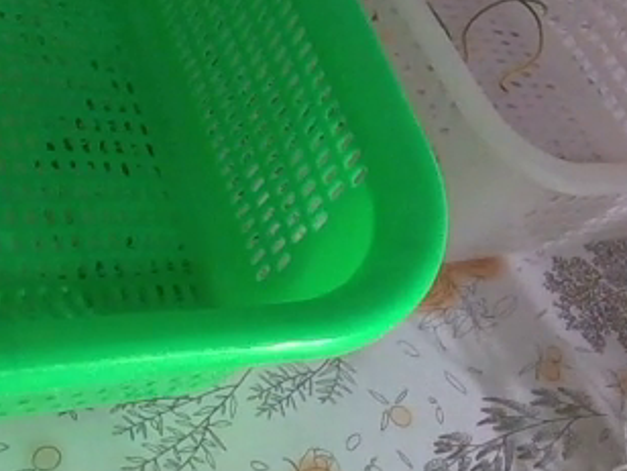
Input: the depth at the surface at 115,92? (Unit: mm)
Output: ~354 millimeters
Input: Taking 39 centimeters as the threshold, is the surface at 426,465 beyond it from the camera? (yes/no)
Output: no
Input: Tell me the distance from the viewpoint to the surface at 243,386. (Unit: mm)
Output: ~291 millimeters
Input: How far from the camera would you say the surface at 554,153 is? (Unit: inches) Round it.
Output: ~18 inches
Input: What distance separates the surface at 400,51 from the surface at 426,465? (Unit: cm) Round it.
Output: ~16 centimeters
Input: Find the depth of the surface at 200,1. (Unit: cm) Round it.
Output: ~35 centimeters
